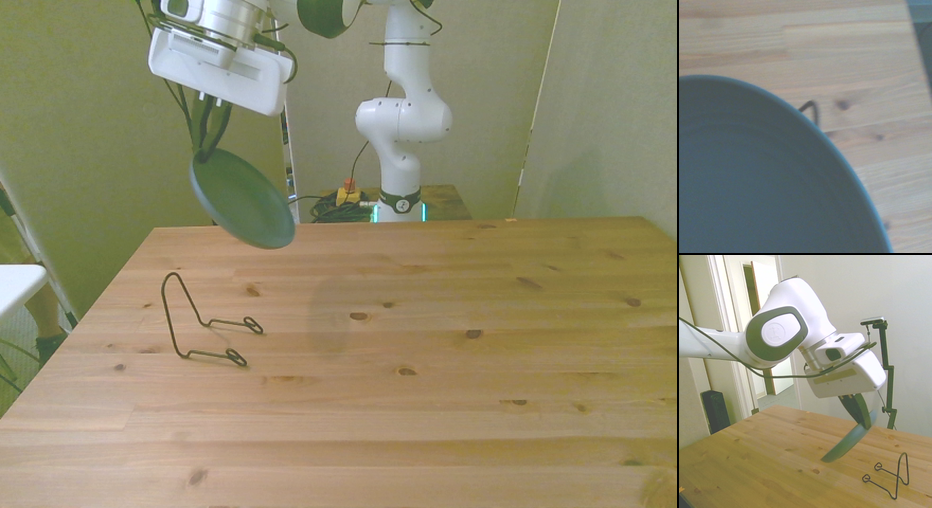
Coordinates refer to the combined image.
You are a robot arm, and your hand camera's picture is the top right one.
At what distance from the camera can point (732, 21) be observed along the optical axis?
1.494ft

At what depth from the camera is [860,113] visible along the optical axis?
46.5cm

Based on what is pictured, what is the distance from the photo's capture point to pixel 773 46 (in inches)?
18.13

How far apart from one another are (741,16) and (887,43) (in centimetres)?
18.7

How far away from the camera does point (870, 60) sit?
49.6 cm

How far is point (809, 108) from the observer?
0.44 m

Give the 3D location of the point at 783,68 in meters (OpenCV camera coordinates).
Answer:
(-0.025, -0.066, 0.454)

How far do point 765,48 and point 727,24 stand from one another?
0.05m

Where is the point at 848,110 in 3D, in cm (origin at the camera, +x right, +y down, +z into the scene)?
(5.0, -1.9, 46.1)

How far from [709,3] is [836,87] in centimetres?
17.1

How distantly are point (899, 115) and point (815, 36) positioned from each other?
140 millimetres

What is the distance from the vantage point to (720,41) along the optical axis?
0.44 meters

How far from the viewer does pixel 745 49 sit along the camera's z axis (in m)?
0.45

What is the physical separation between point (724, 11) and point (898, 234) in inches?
12.37

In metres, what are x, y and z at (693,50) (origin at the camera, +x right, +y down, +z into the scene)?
(-0.119, -0.080, 0.428)

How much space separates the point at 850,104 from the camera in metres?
0.47

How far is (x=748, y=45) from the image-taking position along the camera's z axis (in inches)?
17.75

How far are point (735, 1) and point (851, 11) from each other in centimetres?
14.9
